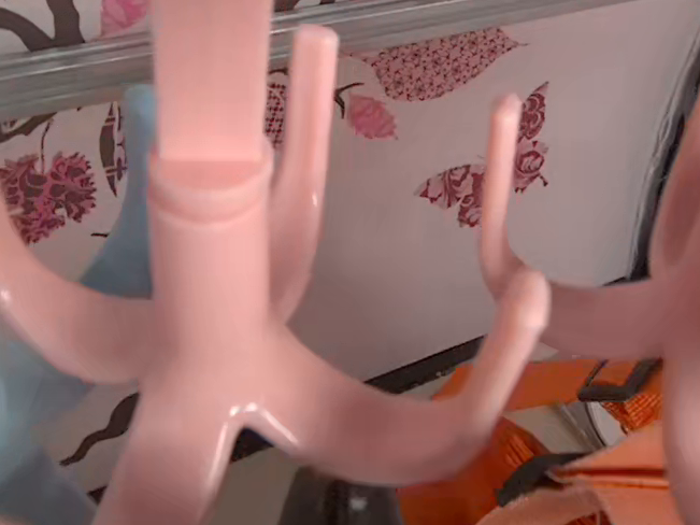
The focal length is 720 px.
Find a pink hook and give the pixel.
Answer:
(212, 329)

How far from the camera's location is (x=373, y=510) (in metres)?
0.089

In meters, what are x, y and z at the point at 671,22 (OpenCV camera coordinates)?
(0.342, -0.241, 0.747)

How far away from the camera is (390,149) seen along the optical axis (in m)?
0.675

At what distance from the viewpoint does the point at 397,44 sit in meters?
0.554

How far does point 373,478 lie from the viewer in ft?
0.310

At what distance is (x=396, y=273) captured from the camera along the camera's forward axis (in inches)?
31.02

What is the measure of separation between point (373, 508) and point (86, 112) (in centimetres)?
47.5

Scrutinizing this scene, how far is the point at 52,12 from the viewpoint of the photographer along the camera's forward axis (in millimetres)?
438

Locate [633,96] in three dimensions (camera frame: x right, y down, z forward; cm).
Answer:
(31.6, -17.6, 79.7)

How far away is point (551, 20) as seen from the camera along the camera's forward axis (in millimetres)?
669

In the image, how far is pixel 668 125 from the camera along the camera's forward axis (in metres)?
0.861
